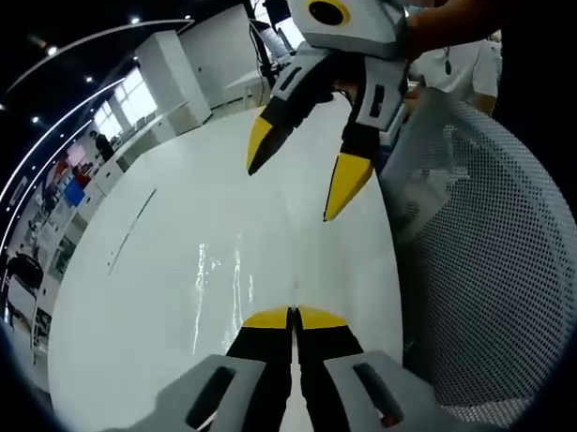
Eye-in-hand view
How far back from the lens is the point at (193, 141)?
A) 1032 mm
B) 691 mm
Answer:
B)
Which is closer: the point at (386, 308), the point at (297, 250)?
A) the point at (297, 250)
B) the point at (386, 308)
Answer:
B)
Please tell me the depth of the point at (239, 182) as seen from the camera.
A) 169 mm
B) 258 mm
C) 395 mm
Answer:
C)
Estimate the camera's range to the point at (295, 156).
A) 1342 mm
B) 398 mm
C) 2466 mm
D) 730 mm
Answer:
B)
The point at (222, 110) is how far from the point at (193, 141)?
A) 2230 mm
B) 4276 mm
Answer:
B)
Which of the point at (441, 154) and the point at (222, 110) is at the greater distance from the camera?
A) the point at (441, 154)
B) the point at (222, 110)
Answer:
B)
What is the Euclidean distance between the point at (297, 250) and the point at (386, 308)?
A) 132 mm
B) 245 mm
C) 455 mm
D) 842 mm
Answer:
A)
